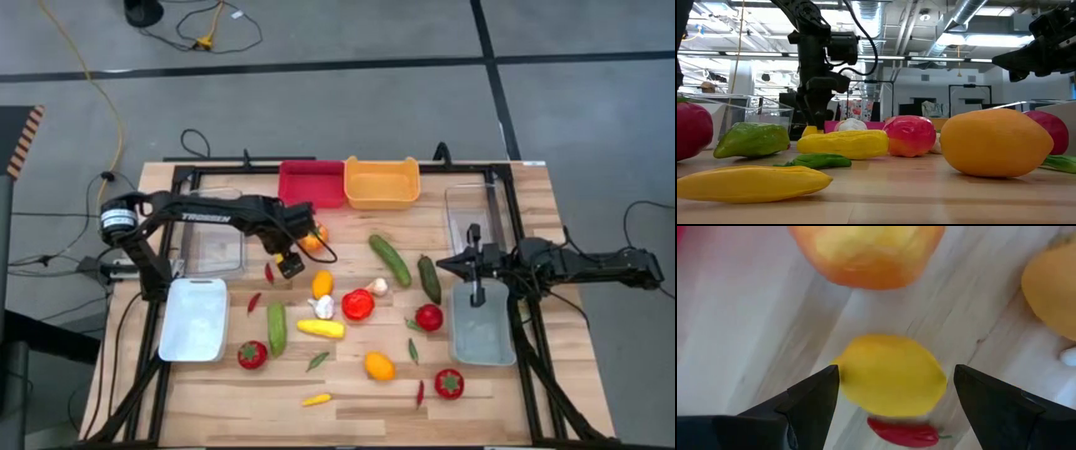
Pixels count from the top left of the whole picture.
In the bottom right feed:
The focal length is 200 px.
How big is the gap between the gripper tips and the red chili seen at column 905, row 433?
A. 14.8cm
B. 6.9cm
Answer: B. 6.9cm
